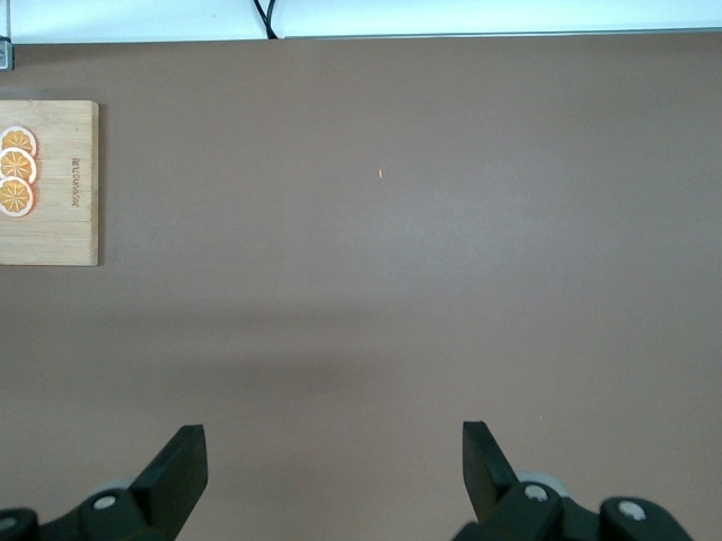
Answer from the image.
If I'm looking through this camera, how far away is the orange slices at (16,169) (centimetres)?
62 centimetres

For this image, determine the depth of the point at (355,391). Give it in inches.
25 inches

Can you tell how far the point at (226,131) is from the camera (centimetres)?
63 centimetres

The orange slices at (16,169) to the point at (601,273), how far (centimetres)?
84 centimetres

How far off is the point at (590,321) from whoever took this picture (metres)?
0.61 metres

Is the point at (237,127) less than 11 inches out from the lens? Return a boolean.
false

